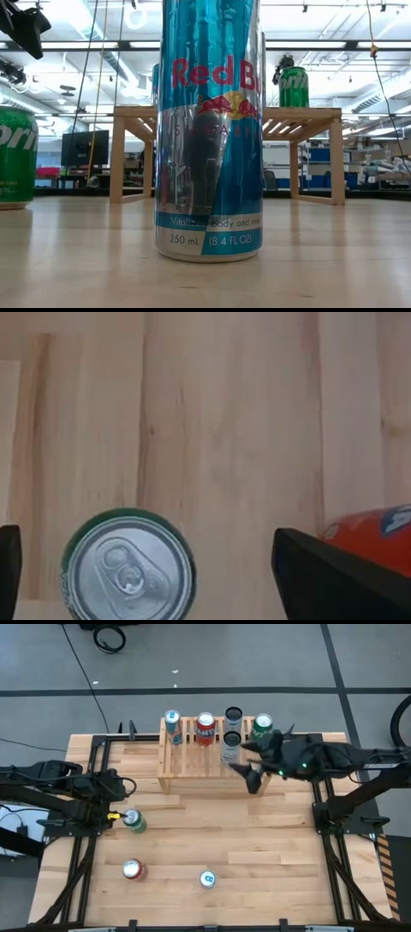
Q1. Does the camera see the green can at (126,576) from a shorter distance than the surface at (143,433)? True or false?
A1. True.

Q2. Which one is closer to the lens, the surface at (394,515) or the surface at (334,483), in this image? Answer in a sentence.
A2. That's the surface at (394,515).

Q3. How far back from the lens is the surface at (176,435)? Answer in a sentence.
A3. It's 338 mm away.

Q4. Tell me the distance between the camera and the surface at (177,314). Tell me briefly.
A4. 358 mm or so.

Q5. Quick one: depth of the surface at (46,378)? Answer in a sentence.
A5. The camera is 325 mm from the surface at (46,378).

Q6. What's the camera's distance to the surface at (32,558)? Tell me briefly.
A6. About 298 mm.

